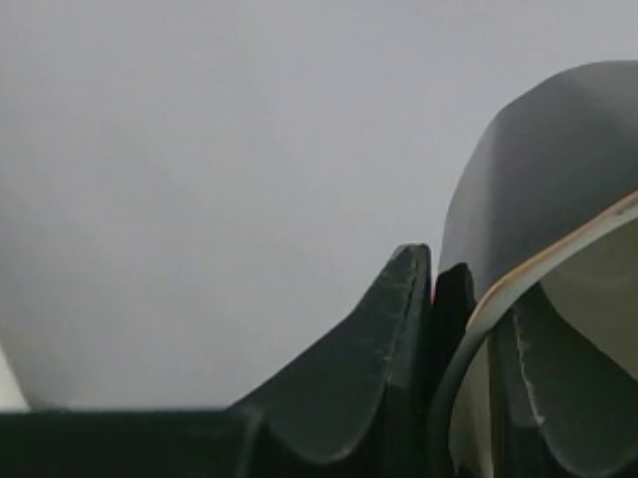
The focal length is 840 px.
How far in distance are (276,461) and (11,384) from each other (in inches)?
31.69

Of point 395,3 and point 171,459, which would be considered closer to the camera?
point 171,459

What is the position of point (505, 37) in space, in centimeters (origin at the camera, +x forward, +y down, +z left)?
(78.6, -19.5, -18.0)

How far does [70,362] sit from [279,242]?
0.751 feet

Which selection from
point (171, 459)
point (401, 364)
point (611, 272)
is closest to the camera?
point (171, 459)

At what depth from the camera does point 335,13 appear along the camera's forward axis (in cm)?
77.6

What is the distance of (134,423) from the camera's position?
0.122ft

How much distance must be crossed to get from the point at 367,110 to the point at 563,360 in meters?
0.73

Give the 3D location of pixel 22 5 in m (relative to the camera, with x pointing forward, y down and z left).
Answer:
(0.764, -0.206, 0.256)

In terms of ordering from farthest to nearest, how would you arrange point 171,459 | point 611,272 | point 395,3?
point 395,3
point 611,272
point 171,459

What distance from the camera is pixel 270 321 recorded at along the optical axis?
86.0 centimetres

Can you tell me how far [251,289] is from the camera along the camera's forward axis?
0.85 metres

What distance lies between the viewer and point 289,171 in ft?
2.68

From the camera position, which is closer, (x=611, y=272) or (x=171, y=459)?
(x=171, y=459)

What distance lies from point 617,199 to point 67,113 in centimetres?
74.5

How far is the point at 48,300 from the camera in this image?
84.4cm

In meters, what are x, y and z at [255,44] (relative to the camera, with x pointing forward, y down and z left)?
(0.781, -0.180, 0.057)

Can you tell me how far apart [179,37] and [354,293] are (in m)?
0.30

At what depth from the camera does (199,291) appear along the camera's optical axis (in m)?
0.85

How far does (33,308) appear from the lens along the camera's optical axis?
84.4 centimetres

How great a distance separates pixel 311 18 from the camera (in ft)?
2.55

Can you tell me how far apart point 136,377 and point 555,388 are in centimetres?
82.1

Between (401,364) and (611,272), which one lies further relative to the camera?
(611,272)
